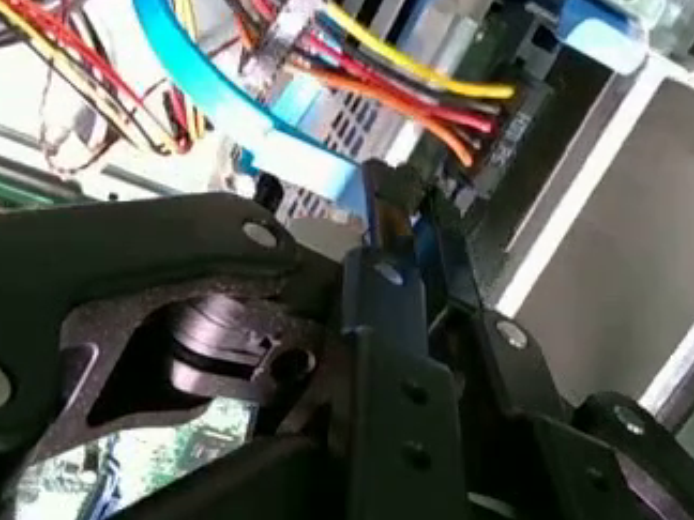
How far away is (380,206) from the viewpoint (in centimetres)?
14.5

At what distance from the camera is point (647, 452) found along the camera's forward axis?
0.116m

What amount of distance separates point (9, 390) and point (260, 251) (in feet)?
0.146

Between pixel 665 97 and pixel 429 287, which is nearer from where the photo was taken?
pixel 429 287

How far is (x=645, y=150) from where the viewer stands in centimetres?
25.7

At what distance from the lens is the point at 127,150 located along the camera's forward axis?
0.990ft

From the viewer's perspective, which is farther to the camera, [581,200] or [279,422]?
[581,200]

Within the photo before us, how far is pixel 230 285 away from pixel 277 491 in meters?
0.031

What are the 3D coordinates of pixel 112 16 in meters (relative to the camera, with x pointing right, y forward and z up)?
(-0.076, 0.277, 0.079)

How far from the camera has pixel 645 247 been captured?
24.5 centimetres

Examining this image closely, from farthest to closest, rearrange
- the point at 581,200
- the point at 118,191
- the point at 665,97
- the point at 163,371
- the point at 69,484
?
the point at 69,484 > the point at 118,191 > the point at 665,97 > the point at 581,200 > the point at 163,371

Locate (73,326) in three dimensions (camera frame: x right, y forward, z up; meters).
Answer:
(-0.028, 0.086, -0.007)

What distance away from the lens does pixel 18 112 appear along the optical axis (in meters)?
0.290

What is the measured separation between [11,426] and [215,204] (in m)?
0.051

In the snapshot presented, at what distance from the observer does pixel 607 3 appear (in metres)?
0.162

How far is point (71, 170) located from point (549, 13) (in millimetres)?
186

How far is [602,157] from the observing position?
0.182 meters

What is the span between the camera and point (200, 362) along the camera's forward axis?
0.109 meters

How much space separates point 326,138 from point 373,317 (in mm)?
117

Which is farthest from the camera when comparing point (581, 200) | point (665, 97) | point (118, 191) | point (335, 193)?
point (118, 191)

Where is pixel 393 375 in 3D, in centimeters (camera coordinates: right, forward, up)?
(0.5, 9.4, -1.3)

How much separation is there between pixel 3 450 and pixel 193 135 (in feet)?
0.635

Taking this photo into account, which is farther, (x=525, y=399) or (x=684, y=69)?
(x=684, y=69)
